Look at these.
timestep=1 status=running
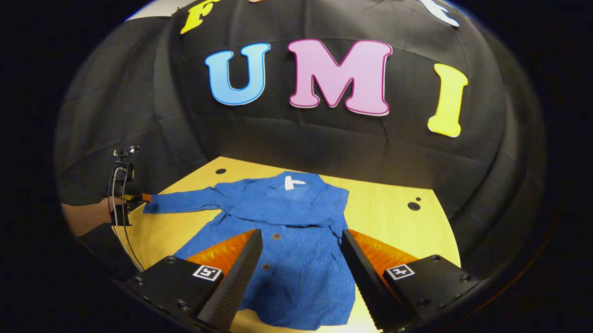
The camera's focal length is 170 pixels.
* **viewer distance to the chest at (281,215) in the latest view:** 18.5in
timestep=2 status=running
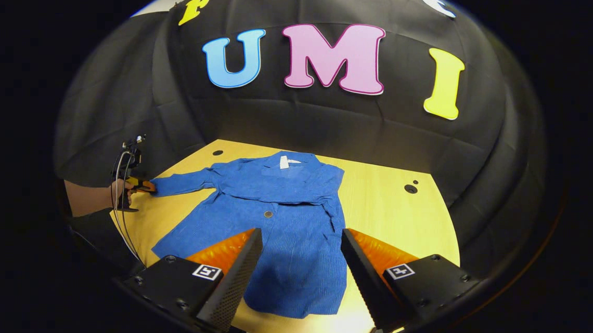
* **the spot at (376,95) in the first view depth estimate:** 17.5in
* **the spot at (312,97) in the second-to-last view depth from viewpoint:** 20.9in
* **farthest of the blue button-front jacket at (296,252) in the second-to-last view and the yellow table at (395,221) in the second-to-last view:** the yellow table
